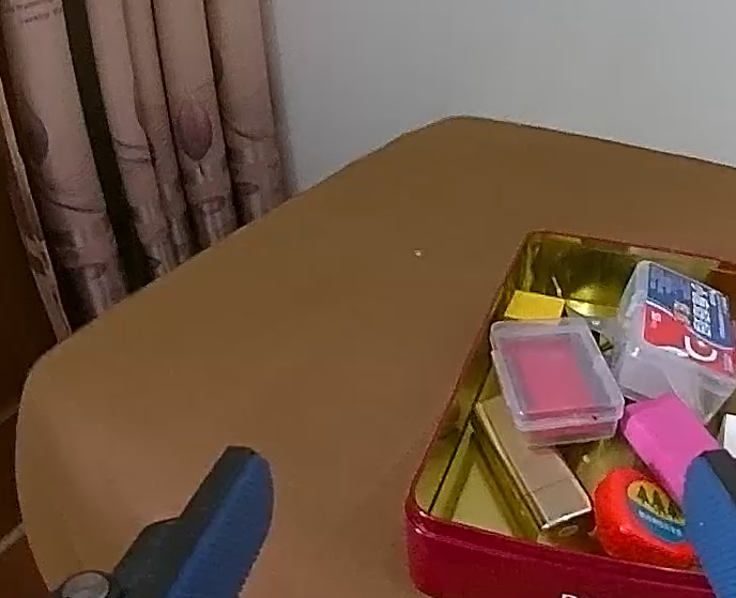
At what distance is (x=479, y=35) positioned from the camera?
78.6 cm

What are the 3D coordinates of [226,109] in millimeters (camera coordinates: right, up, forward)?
(-232, 296, 1012)

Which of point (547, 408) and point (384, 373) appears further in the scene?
point (384, 373)

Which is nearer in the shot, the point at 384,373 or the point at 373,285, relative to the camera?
the point at 384,373

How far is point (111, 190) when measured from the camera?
93.9cm

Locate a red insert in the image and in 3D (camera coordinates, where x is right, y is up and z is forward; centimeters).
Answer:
(554, 380), at (9.7, -4.3, 33.8)

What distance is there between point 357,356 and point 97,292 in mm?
634

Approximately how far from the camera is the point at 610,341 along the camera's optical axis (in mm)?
383

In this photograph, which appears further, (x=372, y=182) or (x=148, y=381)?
(x=372, y=182)

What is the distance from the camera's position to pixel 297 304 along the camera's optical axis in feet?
1.652

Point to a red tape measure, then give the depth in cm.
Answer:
(643, 514), 26.7 cm

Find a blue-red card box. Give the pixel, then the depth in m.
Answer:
(677,342), 0.329 m

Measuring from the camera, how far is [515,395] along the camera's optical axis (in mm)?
333

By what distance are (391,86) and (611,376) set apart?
681mm

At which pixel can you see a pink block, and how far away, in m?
(664,439), 0.297 m

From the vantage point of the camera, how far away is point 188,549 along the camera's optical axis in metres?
0.091

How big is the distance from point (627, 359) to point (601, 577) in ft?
0.459

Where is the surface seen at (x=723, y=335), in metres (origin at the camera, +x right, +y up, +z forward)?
(0.202, -0.023, 0.340)

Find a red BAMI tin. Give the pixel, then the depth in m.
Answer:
(573, 588), 0.236 m

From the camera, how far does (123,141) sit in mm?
895

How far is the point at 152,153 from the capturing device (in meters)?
0.938

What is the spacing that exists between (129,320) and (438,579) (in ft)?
1.109
